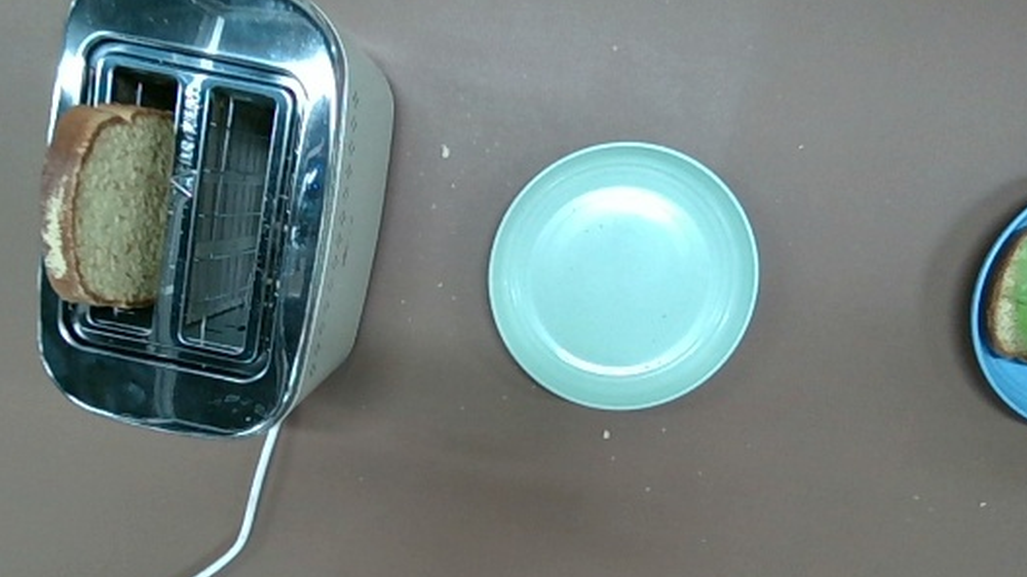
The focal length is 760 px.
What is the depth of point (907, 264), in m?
0.572
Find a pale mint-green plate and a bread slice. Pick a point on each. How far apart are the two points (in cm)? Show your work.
Pale mint-green plate: at (624, 273), depth ≈ 57.3 cm
Bread slice: at (110, 156), depth ≈ 37.0 cm
Gap across the image ≈ 29.2 cm
Depth gap = 57.3 - 37.0 = 20.3 cm
Straight-line distance = √(gap across the image² + depth gap²) = √(29.2² + 20.3²) = 35.6 cm
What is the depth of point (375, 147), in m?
0.499
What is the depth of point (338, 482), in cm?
62.2
